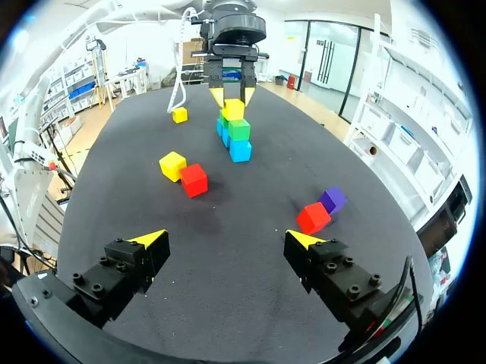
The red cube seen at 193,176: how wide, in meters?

0.03 meters, roughly.

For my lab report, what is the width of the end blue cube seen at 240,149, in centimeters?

Around 4 centimeters, I'd say.

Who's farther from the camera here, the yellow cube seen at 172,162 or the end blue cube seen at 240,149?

The end blue cube lies farther out.

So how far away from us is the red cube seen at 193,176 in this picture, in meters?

Maybe 0.21 meters.

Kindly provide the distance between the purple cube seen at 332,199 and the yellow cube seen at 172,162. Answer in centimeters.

That's roughly 24 centimeters.

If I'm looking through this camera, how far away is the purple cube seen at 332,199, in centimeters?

Maybe 20 centimeters.

